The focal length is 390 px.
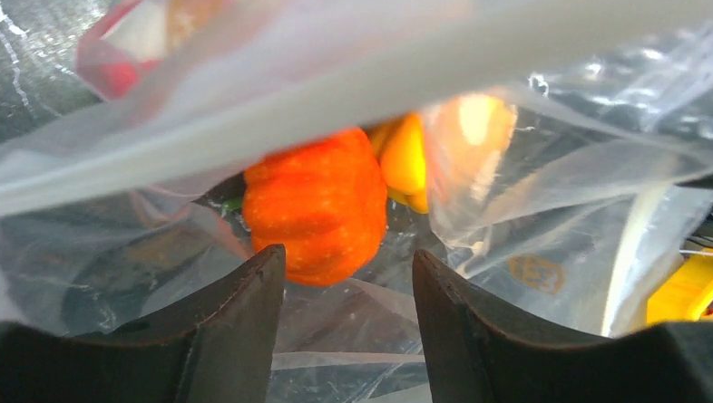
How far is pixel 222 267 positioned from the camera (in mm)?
218

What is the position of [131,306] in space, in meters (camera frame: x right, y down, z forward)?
(-0.114, 0.053, 0.195)

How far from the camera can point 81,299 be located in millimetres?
182

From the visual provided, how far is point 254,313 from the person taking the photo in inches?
4.03

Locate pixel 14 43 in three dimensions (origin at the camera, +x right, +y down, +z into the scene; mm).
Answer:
(-137, -64, 155)

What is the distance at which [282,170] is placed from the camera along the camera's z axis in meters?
0.16

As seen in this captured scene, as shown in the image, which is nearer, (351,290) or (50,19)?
(50,19)

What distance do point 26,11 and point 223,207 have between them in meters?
0.12

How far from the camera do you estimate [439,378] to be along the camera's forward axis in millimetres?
102

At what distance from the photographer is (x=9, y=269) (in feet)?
0.54

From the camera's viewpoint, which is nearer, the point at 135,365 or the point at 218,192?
the point at 135,365

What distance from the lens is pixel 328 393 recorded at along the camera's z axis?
27.7cm

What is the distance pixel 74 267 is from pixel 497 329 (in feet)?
0.62

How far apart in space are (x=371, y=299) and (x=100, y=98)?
20.6 cm

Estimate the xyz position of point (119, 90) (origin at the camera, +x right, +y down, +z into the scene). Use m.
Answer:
(-0.102, -0.048, 0.167)

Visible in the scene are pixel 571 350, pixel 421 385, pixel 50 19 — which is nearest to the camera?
pixel 571 350

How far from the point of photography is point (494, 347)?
6.4 cm

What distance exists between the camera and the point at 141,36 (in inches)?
6.51

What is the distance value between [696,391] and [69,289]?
221 millimetres

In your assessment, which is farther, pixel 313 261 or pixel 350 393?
pixel 350 393

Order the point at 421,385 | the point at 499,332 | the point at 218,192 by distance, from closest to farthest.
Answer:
the point at 499,332 → the point at 218,192 → the point at 421,385

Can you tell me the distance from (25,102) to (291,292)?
0.16 meters

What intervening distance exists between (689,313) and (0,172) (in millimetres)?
716
